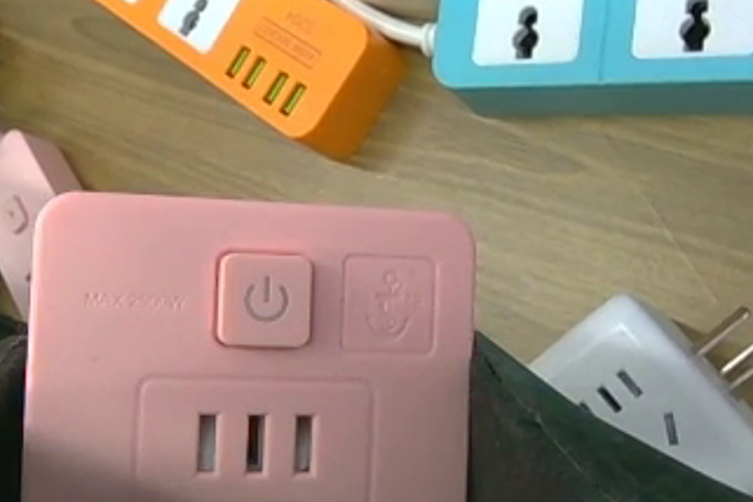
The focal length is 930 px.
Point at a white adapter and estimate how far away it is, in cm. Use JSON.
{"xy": [629, 367], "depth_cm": 23.0}
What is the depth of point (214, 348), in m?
0.119
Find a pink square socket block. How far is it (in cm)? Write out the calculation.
Pixel: (249, 416)
Edge pixels: (24, 422), (464, 441)
Apparent size = sqrt((464 - 24)^2 + (441 - 422)^2) = 440 px
Actual size: about 5.7 cm
Depth = focal length * actual size / apparent size = 930 * 5.7 / 440 = 12.0 cm
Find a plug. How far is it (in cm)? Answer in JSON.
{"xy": [24, 170], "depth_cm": 41.4}
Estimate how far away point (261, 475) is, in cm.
11.9
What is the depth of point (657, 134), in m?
0.292
